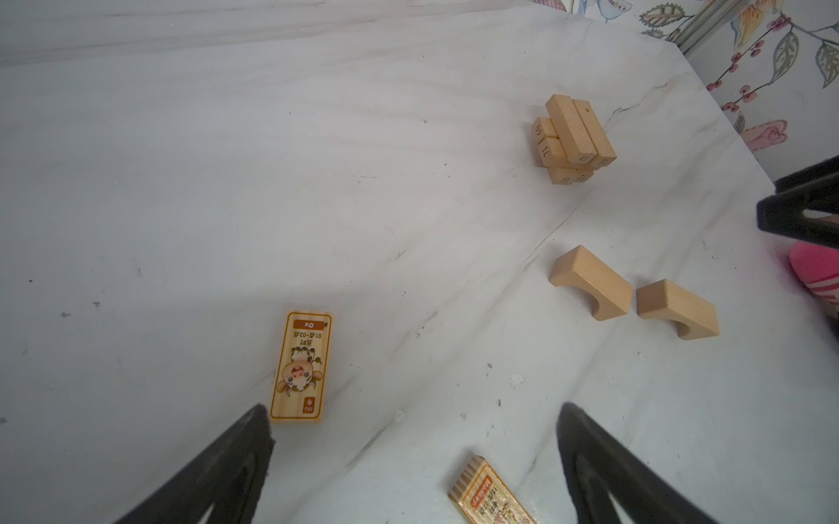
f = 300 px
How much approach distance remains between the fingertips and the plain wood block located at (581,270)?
6.1 inches forward.
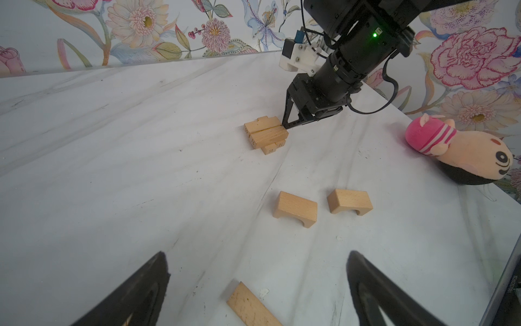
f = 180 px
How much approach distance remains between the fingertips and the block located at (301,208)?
5.8 inches forward.
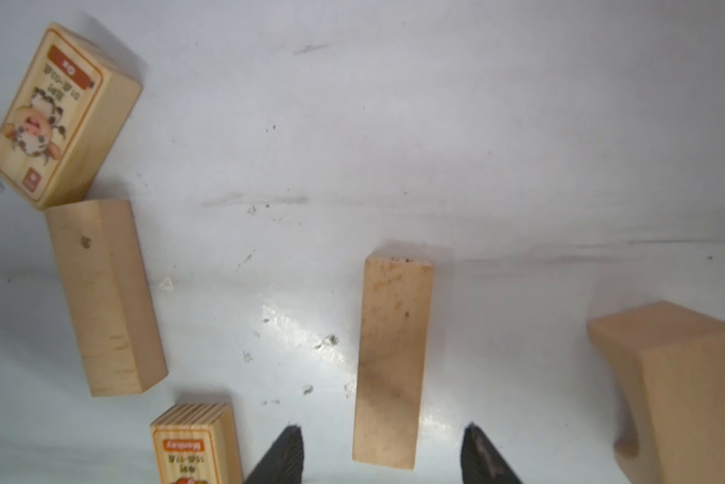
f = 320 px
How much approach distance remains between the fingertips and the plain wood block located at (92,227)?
2.2 inches forward.
